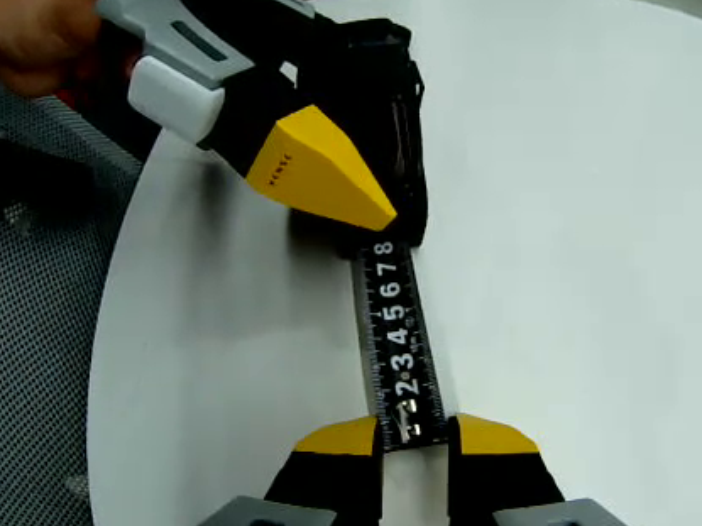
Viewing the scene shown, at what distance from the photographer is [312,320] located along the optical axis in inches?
6.04

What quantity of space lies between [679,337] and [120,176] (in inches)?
14.80

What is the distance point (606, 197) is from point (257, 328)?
182 mm

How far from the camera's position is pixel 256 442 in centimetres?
13.3

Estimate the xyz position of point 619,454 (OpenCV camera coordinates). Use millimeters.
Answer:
(99, 79, 96)

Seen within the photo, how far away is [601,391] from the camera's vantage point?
0.110 metres

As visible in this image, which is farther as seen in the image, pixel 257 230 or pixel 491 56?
pixel 491 56

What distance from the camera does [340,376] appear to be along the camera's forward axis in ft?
0.456

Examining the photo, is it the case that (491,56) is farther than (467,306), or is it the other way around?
(491,56)

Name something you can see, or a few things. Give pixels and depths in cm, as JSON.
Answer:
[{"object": "blade", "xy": [393, 352], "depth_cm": 11.8}]

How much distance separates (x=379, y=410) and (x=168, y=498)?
0.386ft

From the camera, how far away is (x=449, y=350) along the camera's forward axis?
0.134m

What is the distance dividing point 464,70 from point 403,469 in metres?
0.237

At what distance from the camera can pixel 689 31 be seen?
0.691 ft

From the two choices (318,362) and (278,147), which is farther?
(318,362)

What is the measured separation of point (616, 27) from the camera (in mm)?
220

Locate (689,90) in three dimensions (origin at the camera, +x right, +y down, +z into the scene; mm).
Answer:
(269, -141, 167)

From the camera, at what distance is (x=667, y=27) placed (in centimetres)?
21.6
